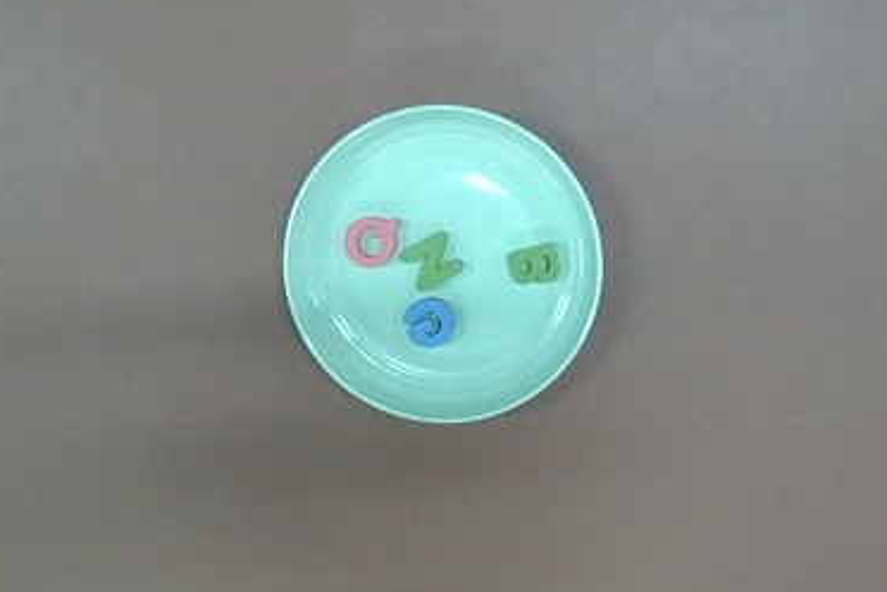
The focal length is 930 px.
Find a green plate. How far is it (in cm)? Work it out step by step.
Location: (339, 321)
Endpoints: (282, 264), (604, 264)
Size in pixels = 604 - 282 = 322 px
Real size ≈ 19.9 cm
Distance = focal length × real size / size in pixels = 930 × 19.9 / 322 = 57.5 cm
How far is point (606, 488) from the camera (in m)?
0.616
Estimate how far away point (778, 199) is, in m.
0.585
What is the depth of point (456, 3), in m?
0.572
